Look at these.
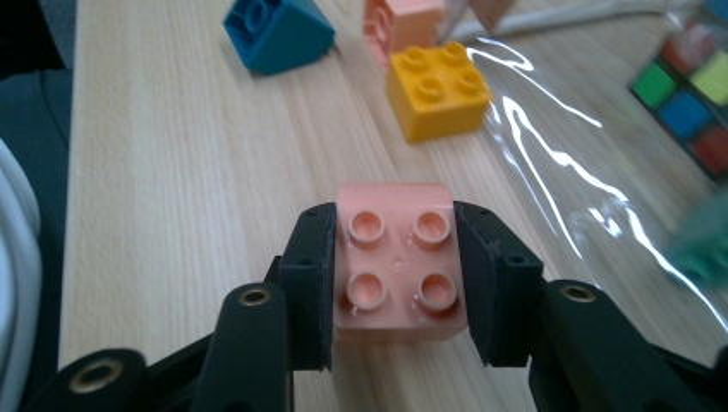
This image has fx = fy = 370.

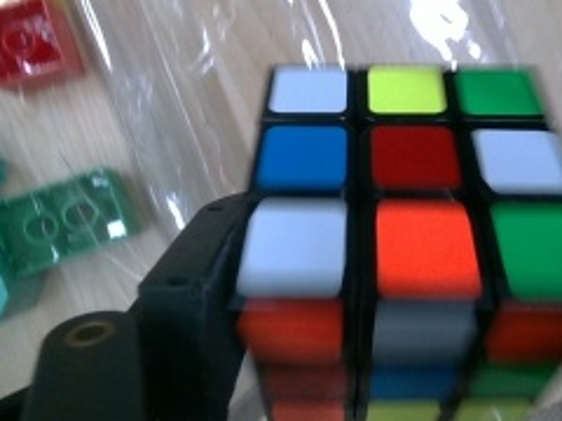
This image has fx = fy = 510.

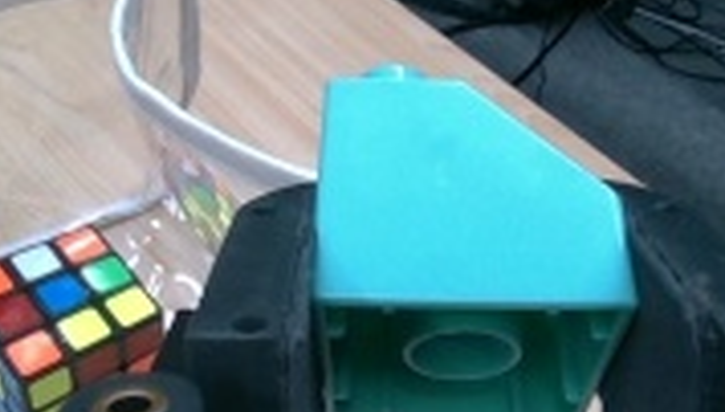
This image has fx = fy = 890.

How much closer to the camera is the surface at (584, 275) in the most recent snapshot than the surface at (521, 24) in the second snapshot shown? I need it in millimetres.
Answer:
163 mm
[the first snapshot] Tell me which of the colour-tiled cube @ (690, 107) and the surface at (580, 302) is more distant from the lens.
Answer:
the colour-tiled cube @ (690, 107)
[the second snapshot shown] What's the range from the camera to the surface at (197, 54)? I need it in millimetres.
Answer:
247 mm
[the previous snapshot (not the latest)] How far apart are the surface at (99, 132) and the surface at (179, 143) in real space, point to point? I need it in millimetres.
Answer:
36 mm
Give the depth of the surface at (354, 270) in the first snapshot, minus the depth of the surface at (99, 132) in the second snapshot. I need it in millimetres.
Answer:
-161 mm
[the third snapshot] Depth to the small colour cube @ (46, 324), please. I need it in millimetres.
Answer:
316 mm
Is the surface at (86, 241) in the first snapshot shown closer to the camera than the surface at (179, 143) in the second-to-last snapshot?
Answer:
yes
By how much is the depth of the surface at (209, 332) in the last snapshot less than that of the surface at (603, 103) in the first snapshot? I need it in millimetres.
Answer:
95 mm
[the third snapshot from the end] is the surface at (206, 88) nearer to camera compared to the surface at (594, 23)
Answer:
yes
